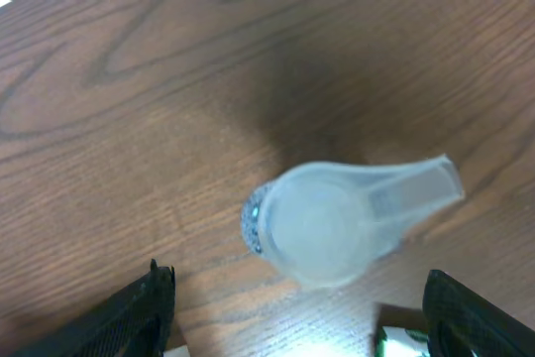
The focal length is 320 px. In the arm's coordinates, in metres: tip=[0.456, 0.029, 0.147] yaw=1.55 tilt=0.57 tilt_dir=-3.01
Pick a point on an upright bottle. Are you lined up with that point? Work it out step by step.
Upright bottle: pixel (331, 223)
Where the gripper would land: (318, 249)
Gap right in the picture ≈ 0.011 m
Gap up in the picture ≈ 0.021 m
Picture right, in the arm's axes = (cos(yaw), sin(yaw)) = (cos(1.55), sin(1.55)) = (0.021, 1.000)
Picture up, in the arm's axes = (-sin(yaw), cos(yaw)) = (-1.000, 0.021)
Move = gap right * picture right + gap up * picture up = 0.011 * (0.021, 1.000) + 0.021 * (-1.000, 0.021) = (-0.021, 0.011) m
Target = tip + move = (0.456, 0.029) + (-0.021, 0.011) = (0.435, 0.040) m
Length of the move = sqrt((-0.021)^2 + 0.011^2) = 0.024 m
Lined up (within 0.02 m)? 0.024 >= 0.02, so no
